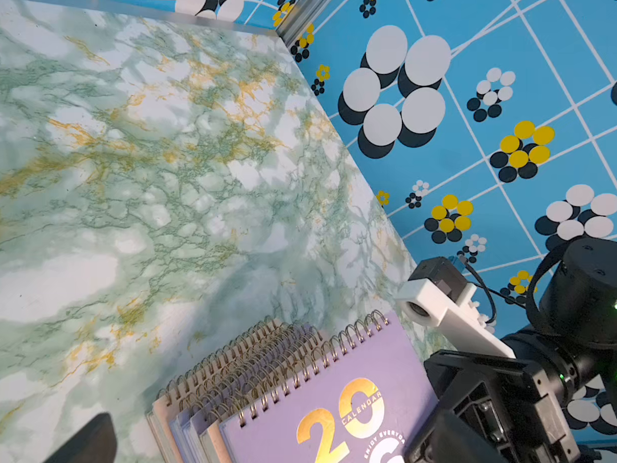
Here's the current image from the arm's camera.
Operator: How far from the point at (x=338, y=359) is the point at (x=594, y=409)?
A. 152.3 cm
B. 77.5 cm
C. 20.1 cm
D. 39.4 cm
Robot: B
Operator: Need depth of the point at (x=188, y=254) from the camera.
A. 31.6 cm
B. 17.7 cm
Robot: A
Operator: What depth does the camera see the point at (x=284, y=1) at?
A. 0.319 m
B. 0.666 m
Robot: B
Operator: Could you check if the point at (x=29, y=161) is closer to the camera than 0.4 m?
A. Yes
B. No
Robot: A
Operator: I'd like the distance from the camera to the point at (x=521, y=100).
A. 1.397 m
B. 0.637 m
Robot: B
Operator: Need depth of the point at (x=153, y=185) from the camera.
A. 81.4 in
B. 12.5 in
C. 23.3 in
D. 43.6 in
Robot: B
